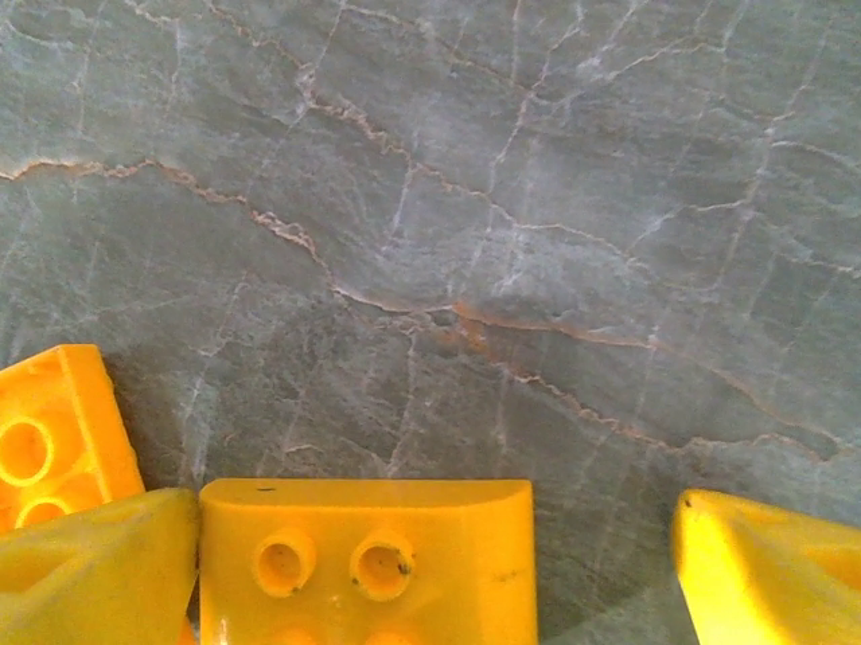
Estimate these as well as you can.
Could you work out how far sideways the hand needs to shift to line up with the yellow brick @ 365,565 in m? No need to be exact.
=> 0.01 metres left, approximately.
